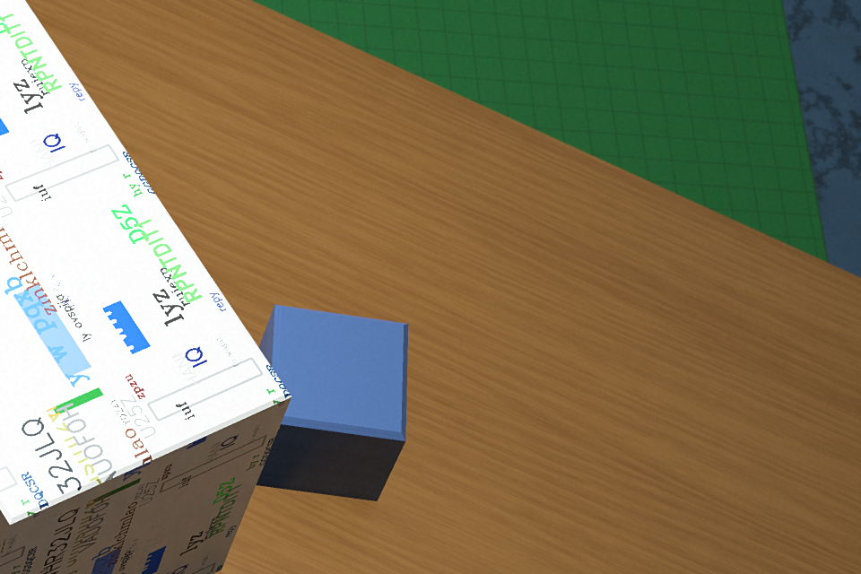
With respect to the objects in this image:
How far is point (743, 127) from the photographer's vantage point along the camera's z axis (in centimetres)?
161.8

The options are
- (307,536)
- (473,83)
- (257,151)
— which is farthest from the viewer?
(473,83)

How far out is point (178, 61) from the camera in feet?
2.547

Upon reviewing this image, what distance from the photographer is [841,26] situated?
2.521 metres

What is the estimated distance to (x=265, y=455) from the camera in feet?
2.171

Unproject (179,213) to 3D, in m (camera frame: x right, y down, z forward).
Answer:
(-0.058, -0.017, 0.753)

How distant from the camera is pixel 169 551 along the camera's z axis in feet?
2.218

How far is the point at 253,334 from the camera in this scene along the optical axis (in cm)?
74.0

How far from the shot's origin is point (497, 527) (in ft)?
2.389

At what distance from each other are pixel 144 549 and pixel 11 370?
5.7cm

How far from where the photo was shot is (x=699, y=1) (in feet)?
5.430

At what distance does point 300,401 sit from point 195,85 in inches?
4.29

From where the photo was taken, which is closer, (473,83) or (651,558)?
(651,558)

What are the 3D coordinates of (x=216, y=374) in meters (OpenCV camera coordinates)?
(-0.042, 0.017, 0.641)

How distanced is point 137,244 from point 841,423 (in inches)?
7.79

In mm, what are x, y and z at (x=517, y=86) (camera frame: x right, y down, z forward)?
(43, -99, 1597)

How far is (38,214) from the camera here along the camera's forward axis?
2.135 ft

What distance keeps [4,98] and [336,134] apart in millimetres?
130

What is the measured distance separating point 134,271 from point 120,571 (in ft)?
0.214

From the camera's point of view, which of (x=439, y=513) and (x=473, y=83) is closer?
(x=439, y=513)

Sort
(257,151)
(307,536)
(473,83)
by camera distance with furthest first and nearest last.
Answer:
(473,83) > (257,151) > (307,536)

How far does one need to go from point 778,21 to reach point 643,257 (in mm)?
901

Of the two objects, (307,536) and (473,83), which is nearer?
(307,536)
